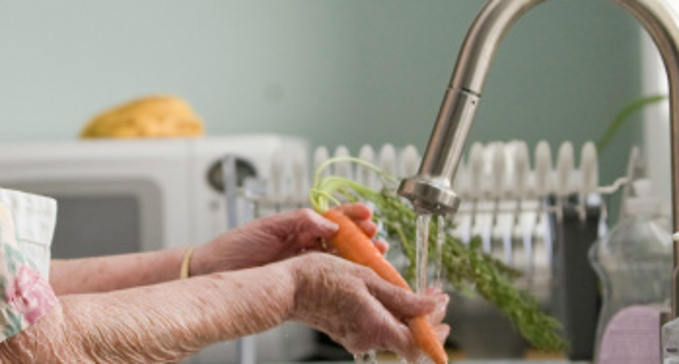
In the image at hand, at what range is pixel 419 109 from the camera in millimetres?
2666

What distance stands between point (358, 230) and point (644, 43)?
4.07 ft

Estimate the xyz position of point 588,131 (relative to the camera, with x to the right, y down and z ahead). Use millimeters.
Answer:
(450, -92, 2617)

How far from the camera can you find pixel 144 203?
6.77ft

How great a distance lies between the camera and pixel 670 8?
3.55 feet

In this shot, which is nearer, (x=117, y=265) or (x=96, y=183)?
(x=117, y=265)

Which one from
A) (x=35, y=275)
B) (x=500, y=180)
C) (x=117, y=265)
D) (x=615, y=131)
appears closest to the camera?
(x=35, y=275)

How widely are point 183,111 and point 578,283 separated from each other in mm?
740

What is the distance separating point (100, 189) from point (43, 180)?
0.08m

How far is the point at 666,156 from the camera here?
2.18 meters

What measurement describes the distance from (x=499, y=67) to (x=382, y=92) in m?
0.22

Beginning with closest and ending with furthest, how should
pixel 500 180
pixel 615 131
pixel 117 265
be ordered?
pixel 117 265
pixel 500 180
pixel 615 131

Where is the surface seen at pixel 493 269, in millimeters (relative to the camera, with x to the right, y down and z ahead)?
(185, 106, 1744)

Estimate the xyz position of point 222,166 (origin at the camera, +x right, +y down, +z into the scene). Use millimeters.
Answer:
(-169, -22, 2046)

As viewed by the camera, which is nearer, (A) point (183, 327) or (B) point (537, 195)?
(A) point (183, 327)

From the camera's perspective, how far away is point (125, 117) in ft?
7.45

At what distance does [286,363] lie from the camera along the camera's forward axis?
7.06 feet

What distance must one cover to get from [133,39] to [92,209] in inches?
27.9

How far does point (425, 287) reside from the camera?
1.13 metres

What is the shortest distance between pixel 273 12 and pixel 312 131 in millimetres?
238

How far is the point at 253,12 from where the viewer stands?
2693 mm

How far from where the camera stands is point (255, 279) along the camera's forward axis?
3.47 ft

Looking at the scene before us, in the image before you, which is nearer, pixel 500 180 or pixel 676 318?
pixel 676 318
